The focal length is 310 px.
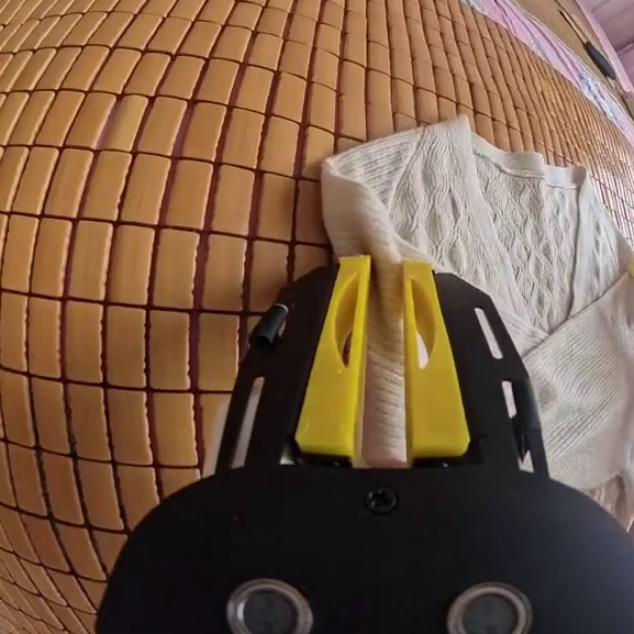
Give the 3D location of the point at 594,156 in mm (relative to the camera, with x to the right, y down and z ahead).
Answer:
(420, -235, 298)

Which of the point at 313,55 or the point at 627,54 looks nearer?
the point at 313,55

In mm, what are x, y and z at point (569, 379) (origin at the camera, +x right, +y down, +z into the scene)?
(224, 70, 220)

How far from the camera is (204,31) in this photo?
0.488 feet

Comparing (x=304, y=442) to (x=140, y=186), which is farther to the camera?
(x=140, y=186)

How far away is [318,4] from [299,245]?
8.64 inches

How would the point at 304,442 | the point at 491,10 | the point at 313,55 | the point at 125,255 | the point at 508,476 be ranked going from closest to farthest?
the point at 508,476
the point at 304,442
the point at 125,255
the point at 313,55
the point at 491,10

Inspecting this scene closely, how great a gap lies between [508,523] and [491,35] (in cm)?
48.5

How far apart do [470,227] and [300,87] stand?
156mm

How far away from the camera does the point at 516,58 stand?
10.00 inches

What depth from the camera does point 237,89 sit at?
0.156m

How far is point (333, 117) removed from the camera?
175mm

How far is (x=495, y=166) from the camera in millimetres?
214

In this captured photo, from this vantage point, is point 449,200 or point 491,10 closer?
point 449,200

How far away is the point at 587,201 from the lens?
0.258m

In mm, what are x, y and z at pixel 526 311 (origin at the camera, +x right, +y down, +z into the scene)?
(170, 1, 216)

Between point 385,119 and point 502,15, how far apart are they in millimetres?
400

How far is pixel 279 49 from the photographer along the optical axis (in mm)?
165

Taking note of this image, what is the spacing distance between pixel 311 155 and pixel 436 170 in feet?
0.294

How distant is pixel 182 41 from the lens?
145mm

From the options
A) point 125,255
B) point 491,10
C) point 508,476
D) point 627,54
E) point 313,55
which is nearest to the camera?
point 508,476

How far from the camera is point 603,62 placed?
39.5 centimetres

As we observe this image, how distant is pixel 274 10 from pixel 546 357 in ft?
1.194
